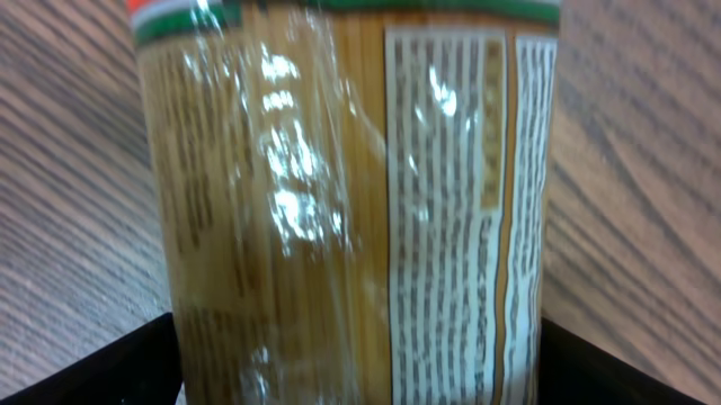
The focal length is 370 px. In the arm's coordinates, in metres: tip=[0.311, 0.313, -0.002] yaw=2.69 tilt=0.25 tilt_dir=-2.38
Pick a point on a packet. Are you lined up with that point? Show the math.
Packet: pixel (349, 113)
Going straight down, the gripper lands at: (354, 322)
Error right in the image ≈ -0.003 m
Error up in the image ≈ 0.055 m
Image right, in the arm's axes = (cos(yaw), sin(yaw)) = (cos(2.69), sin(2.69)) = (-0.900, 0.436)
Image up, in the arm's axes = (-sin(yaw), cos(yaw)) = (-0.436, -0.900)
Move = error right × image right + error up × image up = -0.003 × (-0.900, 0.436) + 0.055 × (-0.436, -0.900) = (-0.021, -0.051) m
New position = tip + move = (0.311, 0.313) + (-0.021, -0.051) = (0.290, 0.262) m
Distance to move = √((-0.021)² + (-0.051)²) = 0.055 m
Lined up (within 0.02 m)? 0.055 ≥ 0.02, so no
